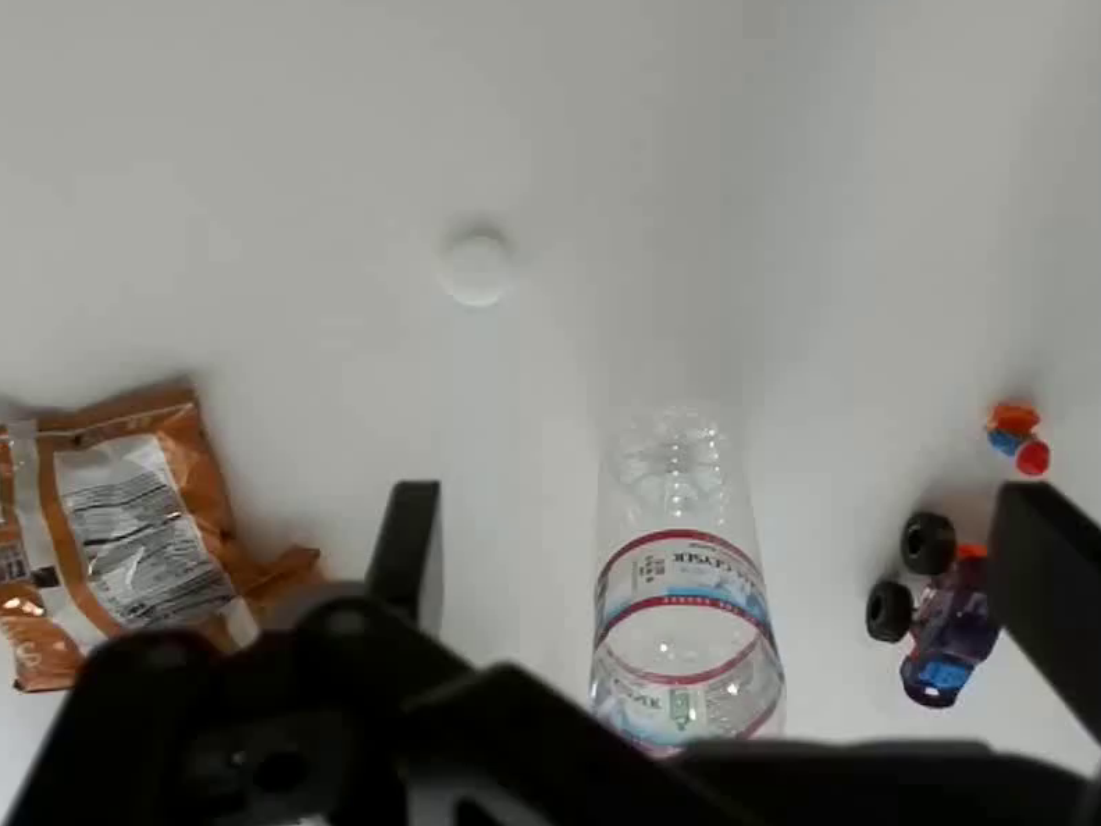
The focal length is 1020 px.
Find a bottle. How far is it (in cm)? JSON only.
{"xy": [683, 677], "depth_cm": 31.2}
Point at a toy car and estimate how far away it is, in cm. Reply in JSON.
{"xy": [943, 619], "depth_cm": 43.1}
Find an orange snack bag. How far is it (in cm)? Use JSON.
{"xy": [71, 497], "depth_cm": 44.1}
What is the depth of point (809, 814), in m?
0.088
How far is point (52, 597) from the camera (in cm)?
45.4
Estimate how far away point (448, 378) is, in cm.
43.5
